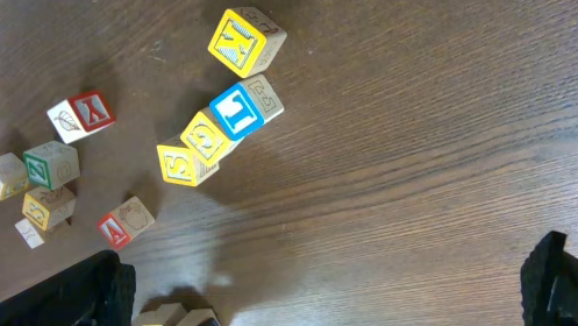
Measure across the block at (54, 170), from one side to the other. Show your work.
True size ≈ 4.0 cm
Edges: (45, 145), (60, 186)
Size in the image = √((60 - 45)² + (186 - 145)²) = 44 px
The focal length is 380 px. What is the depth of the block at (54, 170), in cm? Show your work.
Distance = focal length · true size / size in the image = 380 · 4.0 / 44 = 34.5 cm
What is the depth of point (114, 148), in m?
0.336
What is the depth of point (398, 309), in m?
0.288
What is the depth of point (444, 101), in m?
0.222
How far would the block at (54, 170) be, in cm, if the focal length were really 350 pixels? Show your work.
Distance = focal length · true size / size in the image = 350 · 4.0 / 44 = 31.8 cm
